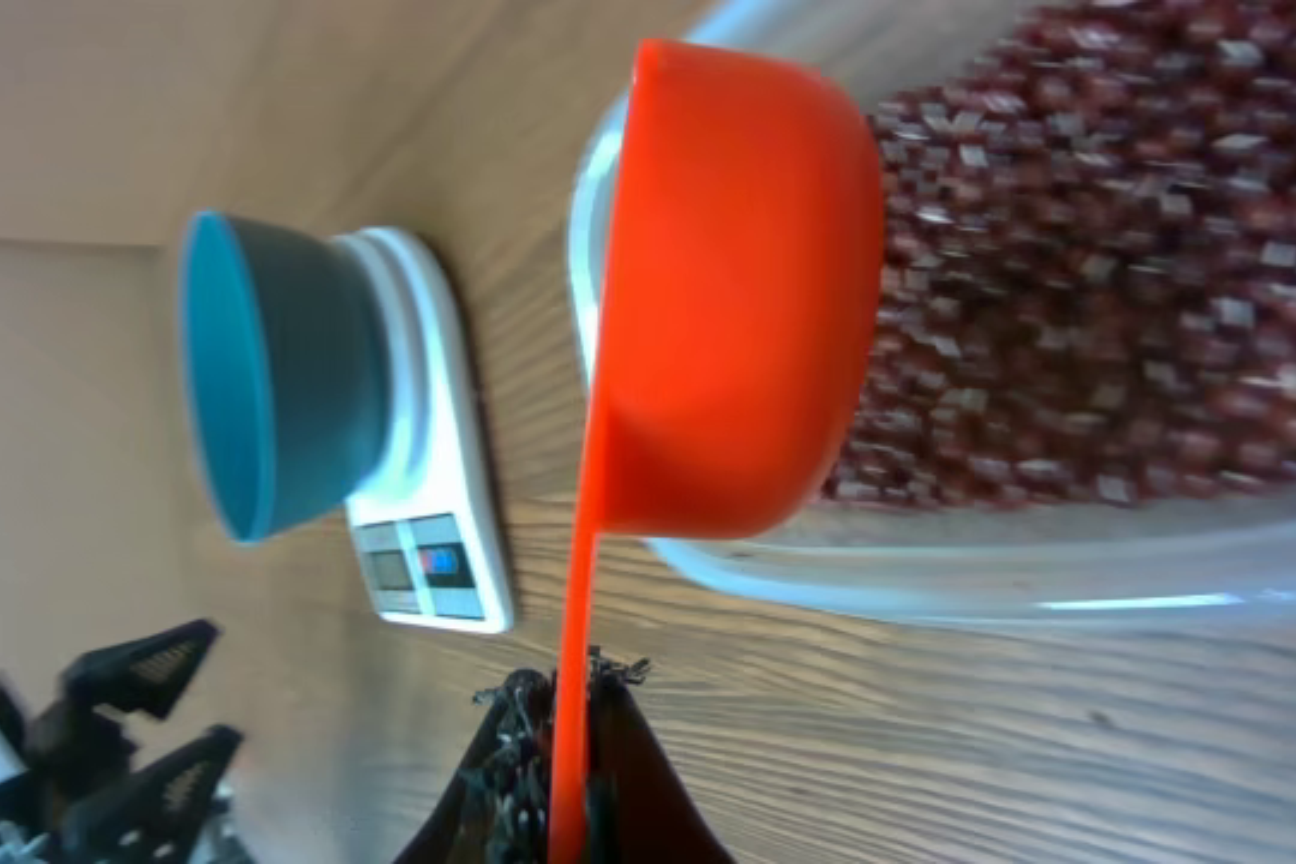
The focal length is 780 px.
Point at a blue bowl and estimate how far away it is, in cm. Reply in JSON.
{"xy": [279, 308], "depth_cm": 33.0}
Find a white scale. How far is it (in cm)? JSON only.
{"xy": [416, 507], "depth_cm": 41.0}
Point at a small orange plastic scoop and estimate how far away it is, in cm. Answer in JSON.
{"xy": [747, 205], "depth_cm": 9.2}
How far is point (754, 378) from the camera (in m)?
0.093
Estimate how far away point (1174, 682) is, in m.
0.165
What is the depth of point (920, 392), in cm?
16.9
